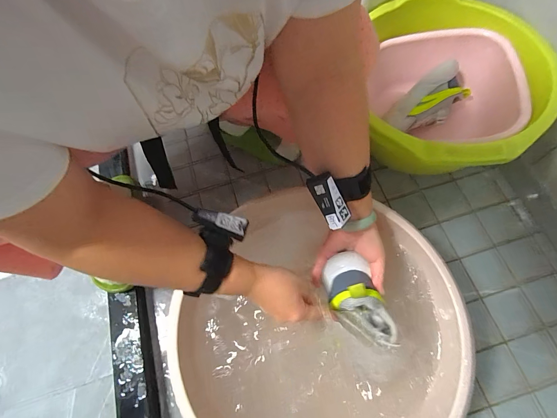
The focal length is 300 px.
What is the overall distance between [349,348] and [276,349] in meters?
0.108

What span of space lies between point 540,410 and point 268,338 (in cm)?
47.3

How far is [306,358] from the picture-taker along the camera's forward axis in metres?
0.449

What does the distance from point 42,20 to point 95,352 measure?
63.0 cm

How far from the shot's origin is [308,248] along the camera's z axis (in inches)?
19.79

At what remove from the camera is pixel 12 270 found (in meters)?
0.400

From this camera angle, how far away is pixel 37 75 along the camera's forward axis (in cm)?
16.9

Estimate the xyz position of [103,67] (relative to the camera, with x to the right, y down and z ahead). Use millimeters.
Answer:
(-117, -94, 198)

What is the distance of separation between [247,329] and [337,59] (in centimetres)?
40.2

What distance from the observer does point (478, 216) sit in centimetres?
62.2

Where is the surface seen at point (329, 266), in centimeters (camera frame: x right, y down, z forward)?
(8.0, 8.9, 46.1)

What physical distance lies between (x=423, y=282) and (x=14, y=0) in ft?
1.727

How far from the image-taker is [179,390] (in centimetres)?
39.8

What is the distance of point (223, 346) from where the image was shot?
46.5 centimetres

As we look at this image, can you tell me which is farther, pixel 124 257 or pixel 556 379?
pixel 556 379

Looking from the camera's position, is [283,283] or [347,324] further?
[347,324]

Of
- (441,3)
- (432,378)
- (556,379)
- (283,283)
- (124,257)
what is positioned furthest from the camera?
(441,3)

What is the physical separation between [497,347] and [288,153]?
55.5 cm

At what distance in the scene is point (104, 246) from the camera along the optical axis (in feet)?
0.889

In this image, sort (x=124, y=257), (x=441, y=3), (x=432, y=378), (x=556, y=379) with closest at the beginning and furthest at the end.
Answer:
(x=124, y=257)
(x=432, y=378)
(x=556, y=379)
(x=441, y=3)

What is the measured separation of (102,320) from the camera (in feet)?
2.013

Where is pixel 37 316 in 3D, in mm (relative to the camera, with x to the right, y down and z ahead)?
(-519, 231, 639)

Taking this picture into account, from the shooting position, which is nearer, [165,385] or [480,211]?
[165,385]
